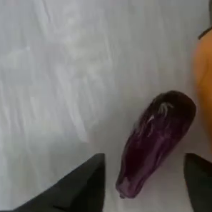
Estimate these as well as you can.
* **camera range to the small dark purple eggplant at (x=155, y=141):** 9.6 centimeters.
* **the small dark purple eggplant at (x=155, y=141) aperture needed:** 1.9 centimeters.
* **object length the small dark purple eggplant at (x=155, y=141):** 5.1 centimeters.
